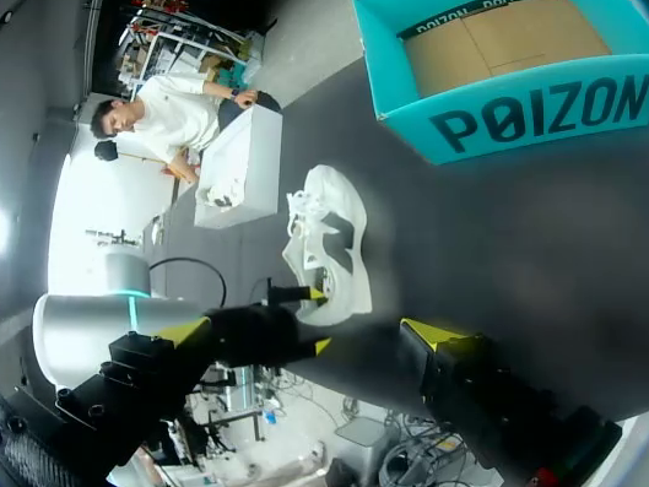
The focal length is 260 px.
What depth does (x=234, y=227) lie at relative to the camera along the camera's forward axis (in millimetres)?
804

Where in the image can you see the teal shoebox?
[539,117]

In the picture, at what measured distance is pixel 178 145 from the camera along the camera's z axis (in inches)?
51.76

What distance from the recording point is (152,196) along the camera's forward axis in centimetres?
418.7

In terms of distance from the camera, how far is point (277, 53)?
2.321 meters

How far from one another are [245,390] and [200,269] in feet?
4.587

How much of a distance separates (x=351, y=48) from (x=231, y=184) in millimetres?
1642

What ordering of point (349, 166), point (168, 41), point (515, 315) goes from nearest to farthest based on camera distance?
point (515, 315) → point (349, 166) → point (168, 41)

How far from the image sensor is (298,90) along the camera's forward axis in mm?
1961

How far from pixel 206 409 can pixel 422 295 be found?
377.5cm

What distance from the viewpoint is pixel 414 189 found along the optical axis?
38.4 centimetres

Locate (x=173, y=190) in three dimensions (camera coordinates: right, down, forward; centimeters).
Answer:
(-302.2, -103.5, 450.6)

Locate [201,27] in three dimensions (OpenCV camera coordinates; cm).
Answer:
(-154.4, -277.2, 218.3)

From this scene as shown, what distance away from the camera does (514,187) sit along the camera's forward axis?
27.2 cm

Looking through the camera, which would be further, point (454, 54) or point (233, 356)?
point (454, 54)

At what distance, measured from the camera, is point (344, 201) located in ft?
1.396

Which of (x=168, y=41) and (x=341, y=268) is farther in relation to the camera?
(x=168, y=41)

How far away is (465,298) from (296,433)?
76.81 inches
